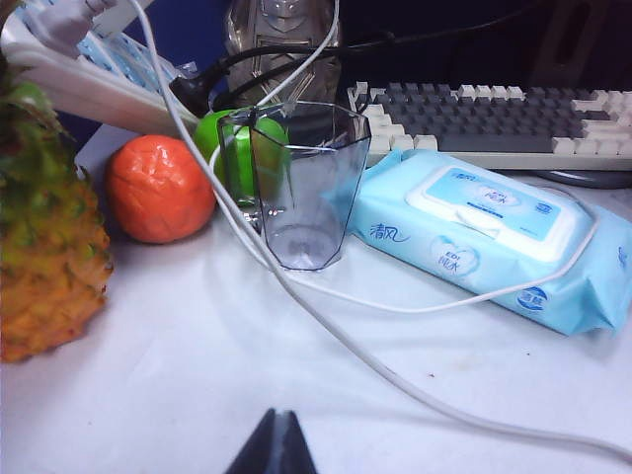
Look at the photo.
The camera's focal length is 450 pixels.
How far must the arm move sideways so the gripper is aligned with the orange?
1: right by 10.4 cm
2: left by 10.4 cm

2

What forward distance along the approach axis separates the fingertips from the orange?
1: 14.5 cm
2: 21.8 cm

2

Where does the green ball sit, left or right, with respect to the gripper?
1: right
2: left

2

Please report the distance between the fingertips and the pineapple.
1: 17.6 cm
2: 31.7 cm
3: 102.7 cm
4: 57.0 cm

1

